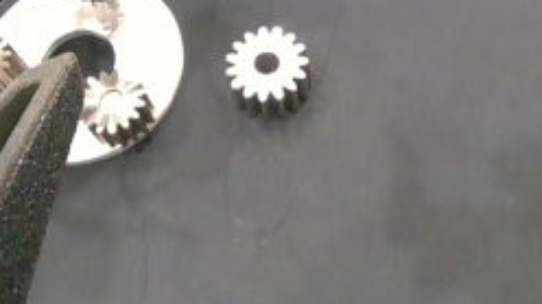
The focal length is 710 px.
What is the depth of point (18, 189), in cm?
9.6
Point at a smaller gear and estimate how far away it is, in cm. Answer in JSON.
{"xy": [269, 64], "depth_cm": 44.4}
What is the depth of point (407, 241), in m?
0.414
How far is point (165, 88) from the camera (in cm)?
46.0
